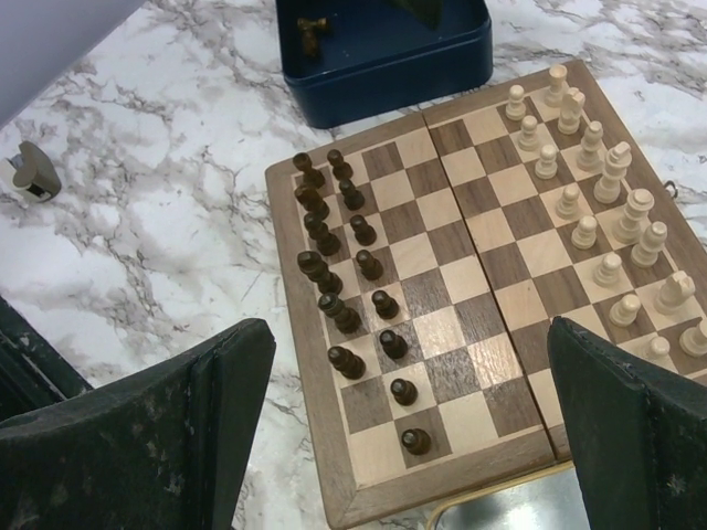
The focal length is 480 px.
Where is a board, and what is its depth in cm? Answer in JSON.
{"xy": [485, 267], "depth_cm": 33.9}
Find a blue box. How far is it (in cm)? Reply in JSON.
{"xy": [393, 63], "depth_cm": 39.8}
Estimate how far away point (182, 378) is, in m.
0.096
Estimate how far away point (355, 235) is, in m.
0.357
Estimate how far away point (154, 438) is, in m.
0.085
